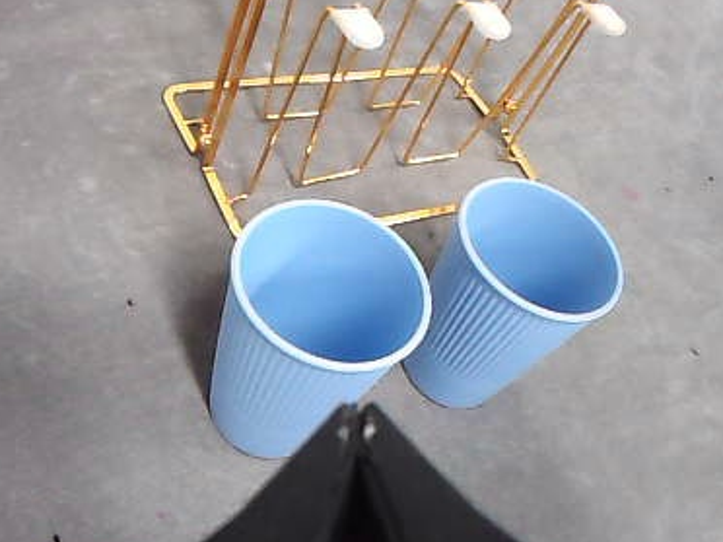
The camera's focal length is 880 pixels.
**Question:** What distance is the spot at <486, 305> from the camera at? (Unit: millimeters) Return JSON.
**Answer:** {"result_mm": 388}

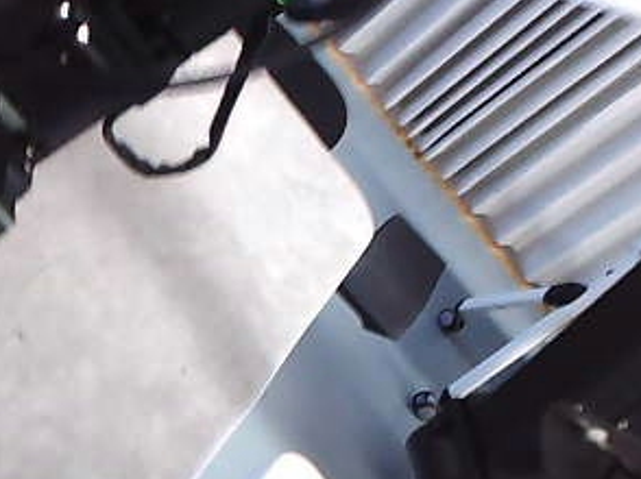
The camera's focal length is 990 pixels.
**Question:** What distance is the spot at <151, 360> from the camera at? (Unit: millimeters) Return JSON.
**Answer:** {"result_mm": 599}

